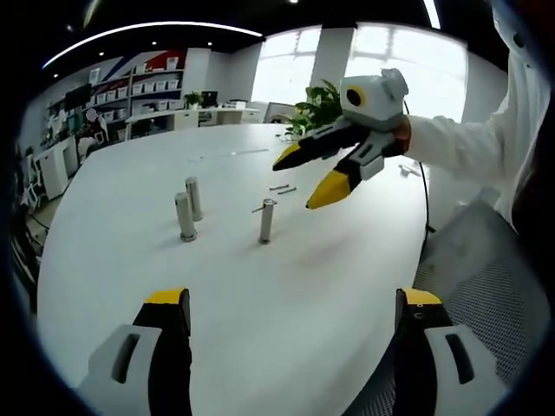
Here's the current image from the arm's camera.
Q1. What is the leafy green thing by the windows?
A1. It is a plant.

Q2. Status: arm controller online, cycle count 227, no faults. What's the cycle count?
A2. 227 cycles

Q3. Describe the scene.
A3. A wide-angle view shows a white table in a bright room, with a few metal posts standing on it and small thin metal pieces lying nearby. A second gripper with yellow tips reaches in from the right, next to a white sleeve. Shelves, plants and bright windows are in the background.

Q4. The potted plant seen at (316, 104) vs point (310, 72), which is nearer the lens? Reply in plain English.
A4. From the camera's viewpoint, the closer of the potted plant seen at (316, 104) and point (310, 72) is the potted plant seen at (316, 104).

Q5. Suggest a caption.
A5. A yellow-tipped gripper reaches over small metal parts on a white table.

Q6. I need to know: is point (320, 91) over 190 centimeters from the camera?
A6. No.

